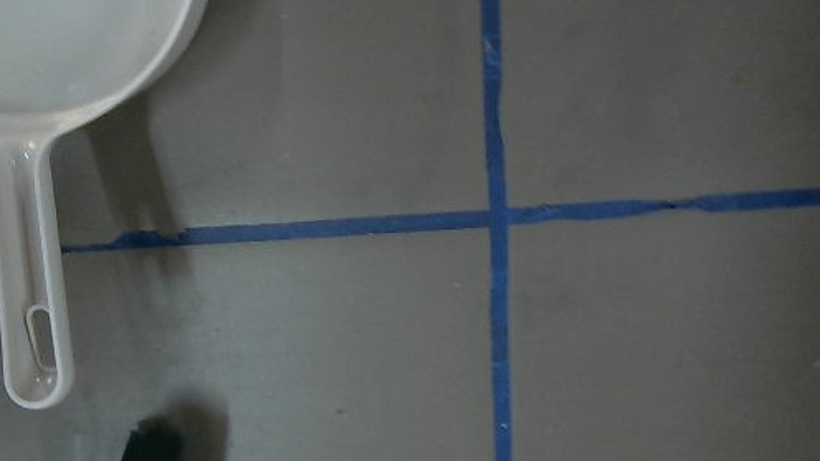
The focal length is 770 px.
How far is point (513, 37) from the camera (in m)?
0.411
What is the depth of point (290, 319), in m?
0.447
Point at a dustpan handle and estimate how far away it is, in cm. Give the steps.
Location: (27, 251)
Endpoints: (10, 144), (37, 407)
Apparent size = √((37 − 10)² + (407 − 144)²) = 264 px
True size ≈ 12.8 cm
Depth = focal length × true size ÷ apparent size = 770 × 12.8 ÷ 264 = 37.3 cm
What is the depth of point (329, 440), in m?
0.457
